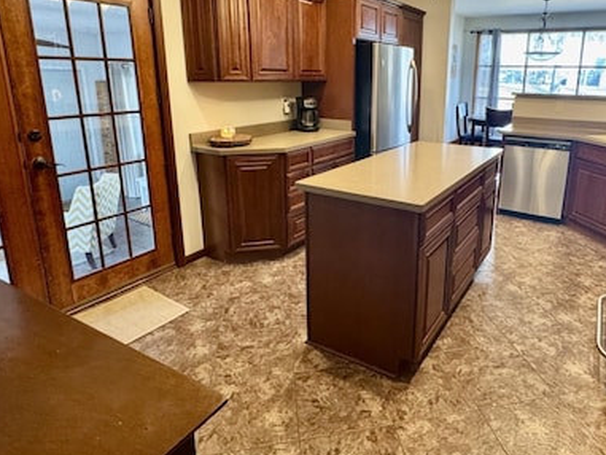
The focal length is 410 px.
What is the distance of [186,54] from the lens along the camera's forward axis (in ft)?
9.65

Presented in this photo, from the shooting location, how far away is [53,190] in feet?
8.36

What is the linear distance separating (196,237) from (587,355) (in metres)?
2.76

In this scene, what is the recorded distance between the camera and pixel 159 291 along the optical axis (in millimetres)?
3008

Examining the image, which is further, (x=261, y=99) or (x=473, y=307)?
(x=261, y=99)

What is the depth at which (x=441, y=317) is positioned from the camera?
224 centimetres

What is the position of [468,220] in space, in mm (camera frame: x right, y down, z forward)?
(1009, -47, 2346)

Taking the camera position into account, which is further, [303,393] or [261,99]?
[261,99]

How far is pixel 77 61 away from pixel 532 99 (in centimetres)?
407

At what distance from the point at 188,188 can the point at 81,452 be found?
2.59 m

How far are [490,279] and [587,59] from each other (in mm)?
6718

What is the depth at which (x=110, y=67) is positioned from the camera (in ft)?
8.63

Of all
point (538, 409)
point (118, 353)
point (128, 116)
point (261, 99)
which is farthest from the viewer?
point (261, 99)

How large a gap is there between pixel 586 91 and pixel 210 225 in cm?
772

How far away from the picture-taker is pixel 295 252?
351 centimetres

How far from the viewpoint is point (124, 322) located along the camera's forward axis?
2.68m

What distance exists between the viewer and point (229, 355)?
2325mm

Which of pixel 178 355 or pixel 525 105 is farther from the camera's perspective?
pixel 525 105

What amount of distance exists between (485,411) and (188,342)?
156 centimetres

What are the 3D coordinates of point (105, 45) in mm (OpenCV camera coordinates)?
(-1189, -1136, 2570)

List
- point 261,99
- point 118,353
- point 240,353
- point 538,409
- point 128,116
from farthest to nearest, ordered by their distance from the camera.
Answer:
1. point 261,99
2. point 128,116
3. point 240,353
4. point 538,409
5. point 118,353

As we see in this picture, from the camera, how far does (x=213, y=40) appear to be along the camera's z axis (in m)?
2.83

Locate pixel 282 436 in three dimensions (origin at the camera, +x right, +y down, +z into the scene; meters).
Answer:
(-0.06, 0.83, 1.81)
